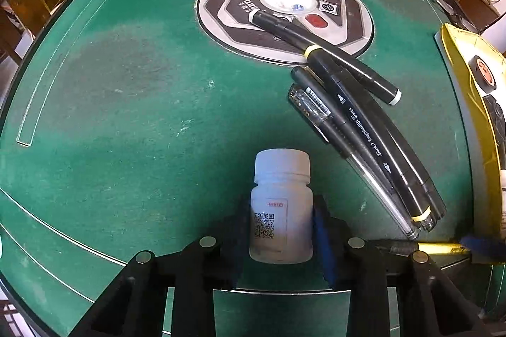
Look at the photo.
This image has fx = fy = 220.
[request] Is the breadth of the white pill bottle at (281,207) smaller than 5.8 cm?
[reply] Yes.
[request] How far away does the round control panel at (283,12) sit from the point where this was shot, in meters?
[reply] 0.187 m.
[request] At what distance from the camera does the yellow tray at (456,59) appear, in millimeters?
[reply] 179 mm.
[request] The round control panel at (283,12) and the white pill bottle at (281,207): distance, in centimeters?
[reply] 18.3 cm.
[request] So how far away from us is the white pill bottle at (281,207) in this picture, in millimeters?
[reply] 97 mm.
